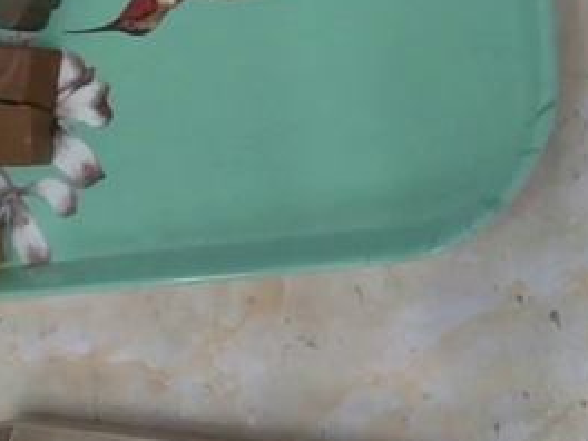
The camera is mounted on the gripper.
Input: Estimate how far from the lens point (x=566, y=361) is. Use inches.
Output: 10.8in.
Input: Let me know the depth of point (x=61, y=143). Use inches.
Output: That's 13.2in.
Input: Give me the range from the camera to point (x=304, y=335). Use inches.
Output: 12.0in from the camera.
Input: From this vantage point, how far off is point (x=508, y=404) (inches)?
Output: 11.0in or so.
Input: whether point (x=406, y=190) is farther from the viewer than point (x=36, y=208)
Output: No.
